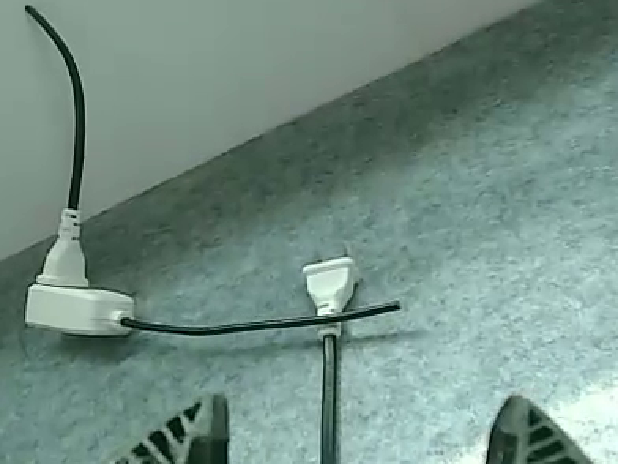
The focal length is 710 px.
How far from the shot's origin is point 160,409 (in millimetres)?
287

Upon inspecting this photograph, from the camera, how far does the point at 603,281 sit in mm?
265

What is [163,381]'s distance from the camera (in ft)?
0.987

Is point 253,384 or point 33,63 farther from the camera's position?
point 33,63

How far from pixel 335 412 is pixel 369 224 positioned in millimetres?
113

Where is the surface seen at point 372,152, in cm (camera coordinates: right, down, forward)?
(3.5, -4.3, 39.4)

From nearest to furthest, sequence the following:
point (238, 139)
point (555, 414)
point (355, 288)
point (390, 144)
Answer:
point (555, 414) → point (355, 288) → point (390, 144) → point (238, 139)

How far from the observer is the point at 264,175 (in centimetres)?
41.4

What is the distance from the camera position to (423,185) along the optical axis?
0.353 m

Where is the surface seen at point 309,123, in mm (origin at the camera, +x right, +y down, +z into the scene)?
(0, -67, 446)

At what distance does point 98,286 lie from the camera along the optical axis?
0.378 meters

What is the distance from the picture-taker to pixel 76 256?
34.5cm

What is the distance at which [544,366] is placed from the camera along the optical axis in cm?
24.2

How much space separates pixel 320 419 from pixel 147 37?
0.254 m

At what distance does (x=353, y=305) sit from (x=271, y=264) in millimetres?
59

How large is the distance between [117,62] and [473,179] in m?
0.211

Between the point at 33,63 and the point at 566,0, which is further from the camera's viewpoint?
the point at 566,0

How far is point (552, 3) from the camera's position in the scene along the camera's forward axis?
1.525 feet

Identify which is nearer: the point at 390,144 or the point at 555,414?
the point at 555,414

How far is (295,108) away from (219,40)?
0.212 feet

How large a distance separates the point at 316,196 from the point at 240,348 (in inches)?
4.26

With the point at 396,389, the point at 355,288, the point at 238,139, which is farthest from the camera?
the point at 238,139

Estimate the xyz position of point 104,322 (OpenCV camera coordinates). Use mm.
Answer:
(-93, 41, 317)
